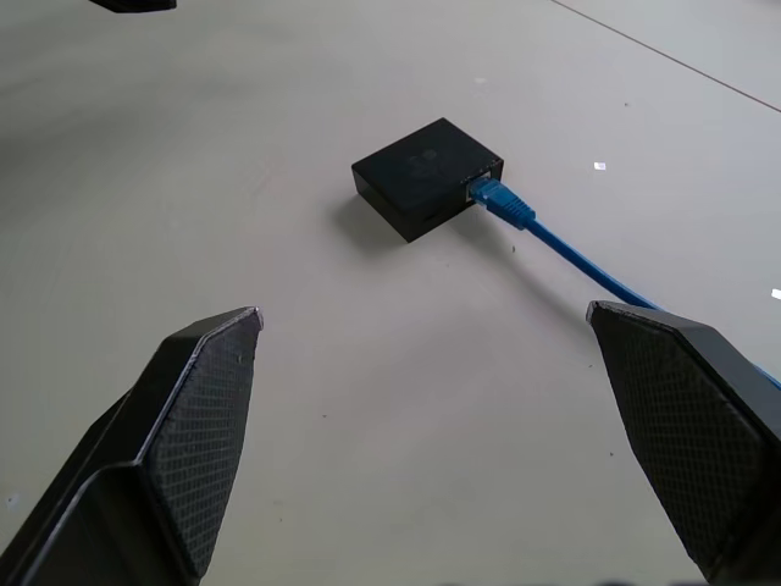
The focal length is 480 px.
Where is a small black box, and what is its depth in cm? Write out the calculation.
Location: (416, 180)
Endpoints: (375, 207), (479, 144)
Span in pixels = sqrt((479 - 375)^2 + (207 - 144)^2) = 122 px
Physical span: about 5.7 cm
Depth = focal length * physical span / span in pixels = 480 * 5.7 / 122 = 22.4 cm
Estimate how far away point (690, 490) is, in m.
0.070
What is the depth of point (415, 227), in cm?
21.3
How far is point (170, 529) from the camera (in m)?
0.061
